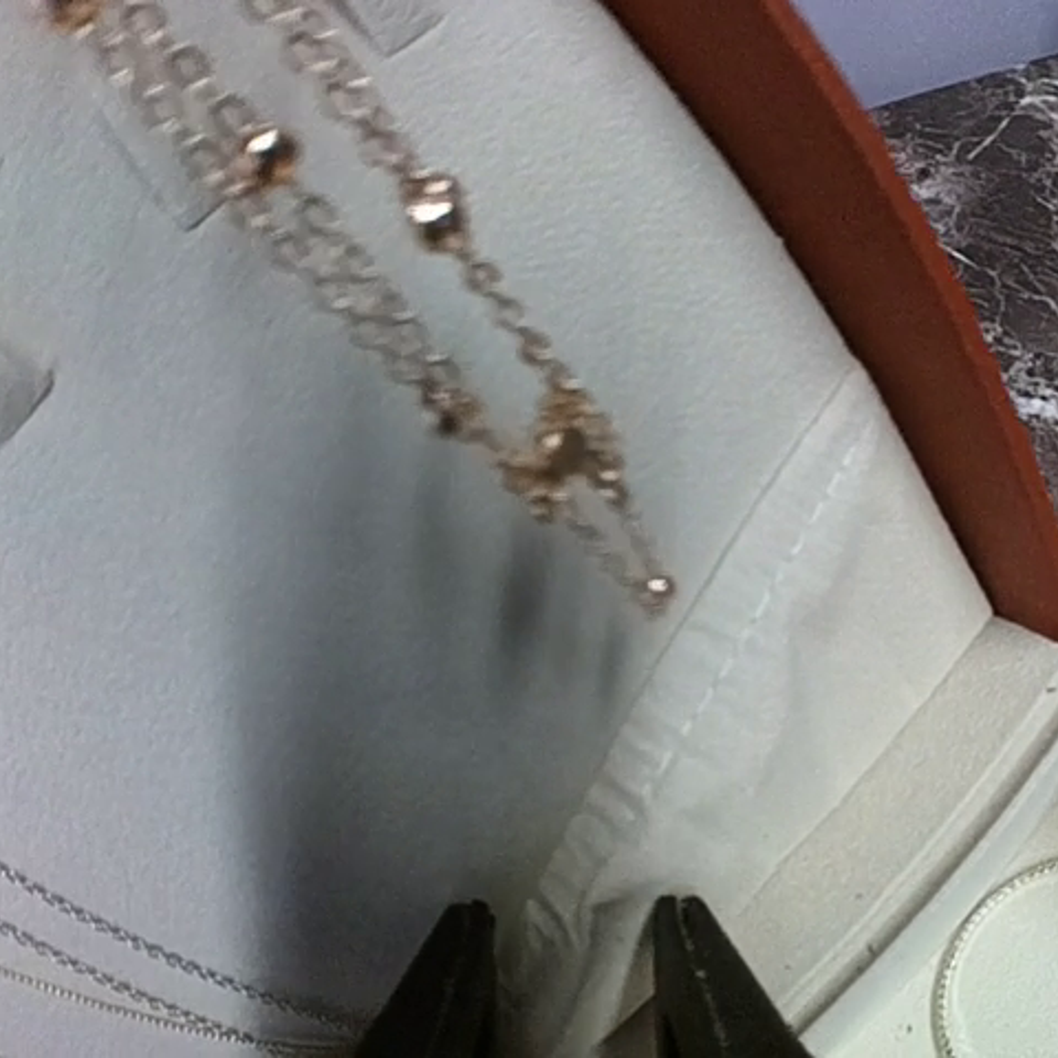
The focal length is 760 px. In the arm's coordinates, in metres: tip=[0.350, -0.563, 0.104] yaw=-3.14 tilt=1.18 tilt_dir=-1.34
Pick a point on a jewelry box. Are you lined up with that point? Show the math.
Jewelry box: pixel (247, 684)
Where the gripper would land if lowered vertically: (577, 933)
Error right in the image: about -0.012 m
Error up in the image: about 0.018 m
Image right, in the arm's axes = (cos(yaw), sin(yaw)) = (cos(-3.14), sin(-3.14)) = (-1.000, -0.002)
Image up, in the arm's axes = (-sin(yaw), cos(yaw)) = (0.002, -1.000)
Move = error right * image right + error up * image up = -0.012 * (-1.000, -0.002) + 0.018 * (0.002, -1.000) = (0.012, -0.018) m
Target = tip + move = (0.350, -0.563) + (0.012, -0.018) = (0.362, -0.581) m
Distance to move = sqrt(0.012^2 + (-0.018)^2) = 0.022 m
Lined up (within 0.02 m)? 0.022 >= 0.02, so no
